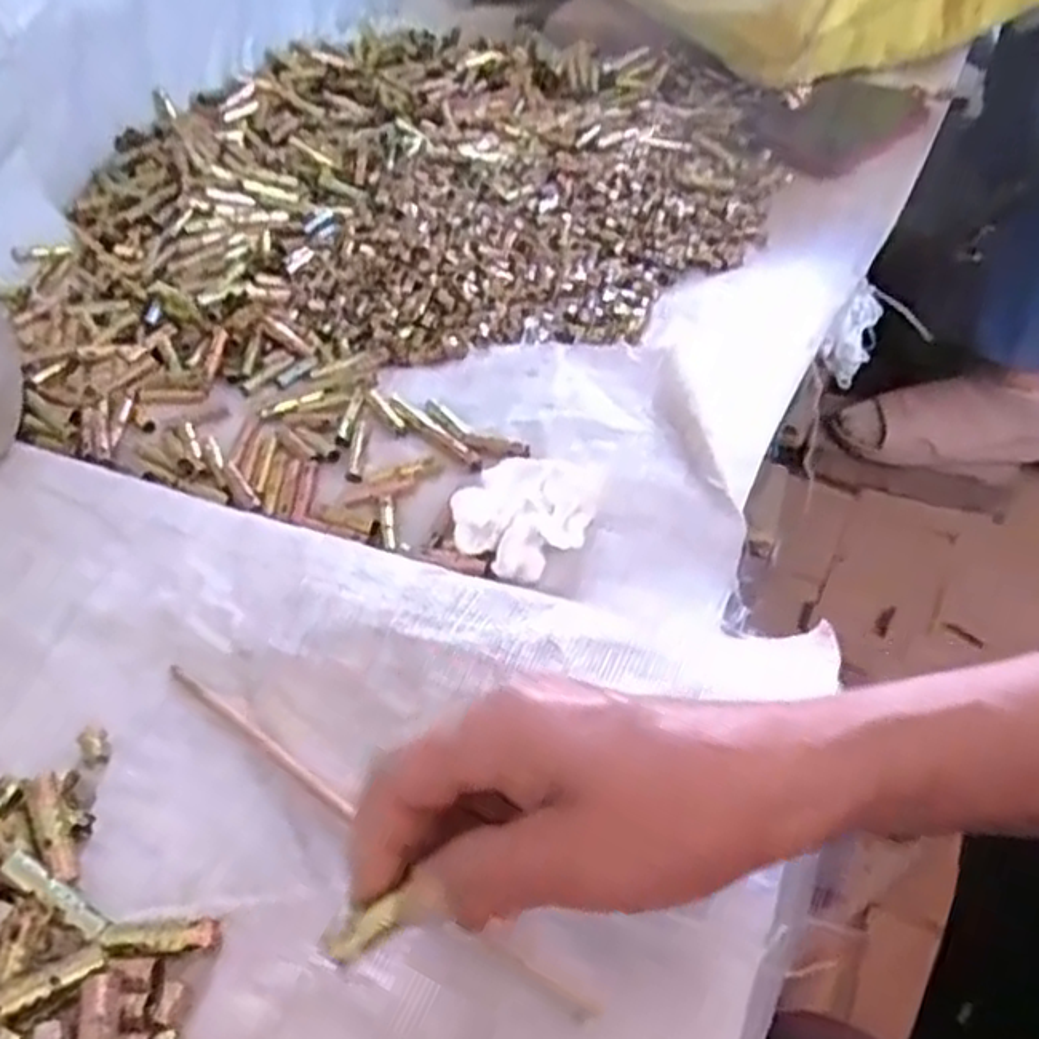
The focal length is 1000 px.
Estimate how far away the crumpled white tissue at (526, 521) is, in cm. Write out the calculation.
Opposite edges: (449, 509), (597, 509)
True span ≈ 7.1 cm
Span in pixels = 597 - 449 = 148 px
Distance = focal length · true span / span in pixels = 1000 · 7.1 / 148 = 48.0 cm
